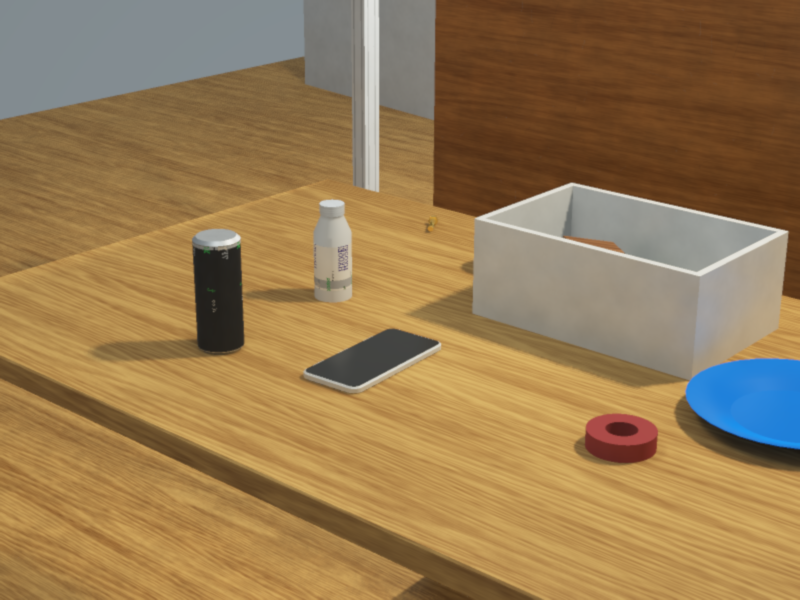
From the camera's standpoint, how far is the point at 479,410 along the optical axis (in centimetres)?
145.7

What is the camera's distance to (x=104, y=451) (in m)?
3.246

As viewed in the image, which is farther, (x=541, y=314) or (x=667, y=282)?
(x=541, y=314)

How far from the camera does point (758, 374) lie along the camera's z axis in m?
1.513

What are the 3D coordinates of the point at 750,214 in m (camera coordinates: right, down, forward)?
(0.515, -0.126, 2.085)

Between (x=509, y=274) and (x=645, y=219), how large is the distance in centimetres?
20.5

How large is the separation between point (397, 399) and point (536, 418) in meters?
0.148

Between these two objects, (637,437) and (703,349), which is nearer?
(637,437)

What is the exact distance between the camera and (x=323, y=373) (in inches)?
59.98

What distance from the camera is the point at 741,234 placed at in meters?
1.658

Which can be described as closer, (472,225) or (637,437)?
(637,437)

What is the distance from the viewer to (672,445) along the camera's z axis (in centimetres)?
138.4

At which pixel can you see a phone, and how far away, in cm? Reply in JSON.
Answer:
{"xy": [372, 361], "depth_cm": 155.4}

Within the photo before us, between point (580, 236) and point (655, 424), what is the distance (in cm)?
43.8

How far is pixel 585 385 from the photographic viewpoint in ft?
4.974

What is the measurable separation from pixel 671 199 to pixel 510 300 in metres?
0.597

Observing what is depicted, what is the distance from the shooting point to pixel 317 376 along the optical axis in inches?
59.73

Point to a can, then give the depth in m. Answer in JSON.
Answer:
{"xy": [218, 291], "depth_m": 1.559}

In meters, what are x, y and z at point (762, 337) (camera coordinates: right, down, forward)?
(0.420, 0.043, 1.641)
